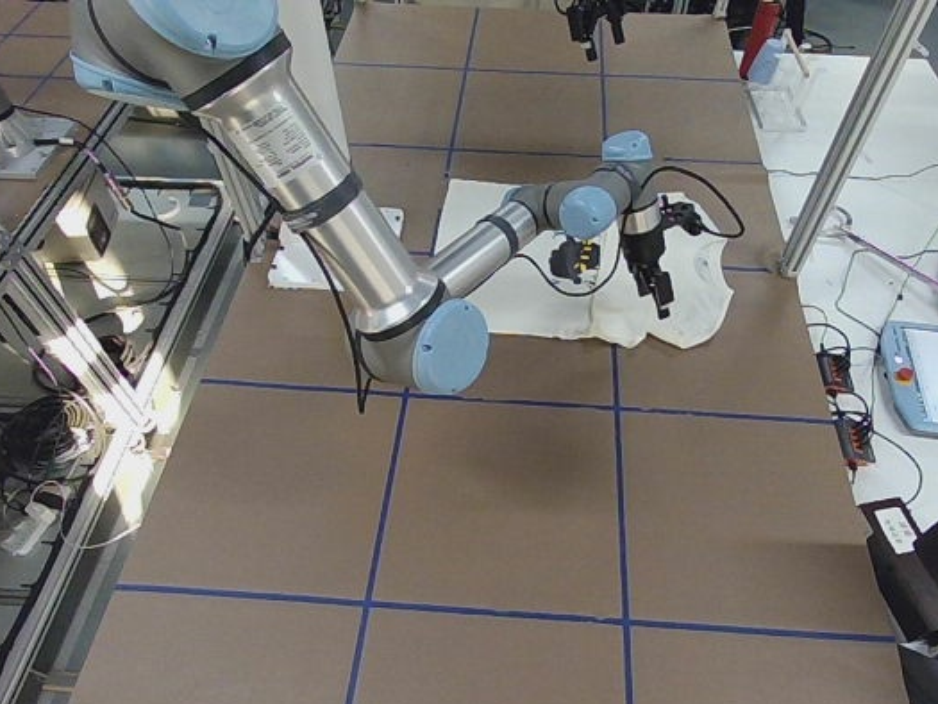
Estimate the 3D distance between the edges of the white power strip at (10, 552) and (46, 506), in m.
0.16
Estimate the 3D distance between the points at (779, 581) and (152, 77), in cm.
105.5
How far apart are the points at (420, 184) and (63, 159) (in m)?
0.94
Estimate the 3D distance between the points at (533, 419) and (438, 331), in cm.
49.5
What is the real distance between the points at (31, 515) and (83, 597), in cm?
27.1
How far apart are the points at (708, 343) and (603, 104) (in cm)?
90.4
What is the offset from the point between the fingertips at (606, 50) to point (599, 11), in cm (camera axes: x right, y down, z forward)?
-2.2, -4.7, -5.1
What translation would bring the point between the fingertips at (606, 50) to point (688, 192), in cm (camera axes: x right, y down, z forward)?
25.4, 17.6, 30.6
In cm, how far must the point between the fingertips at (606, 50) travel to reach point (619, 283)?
45.6
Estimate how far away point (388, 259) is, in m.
0.73
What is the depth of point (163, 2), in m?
0.52
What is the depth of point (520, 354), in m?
1.31
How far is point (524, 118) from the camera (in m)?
1.79
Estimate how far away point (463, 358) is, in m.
0.80
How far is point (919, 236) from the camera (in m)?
1.67
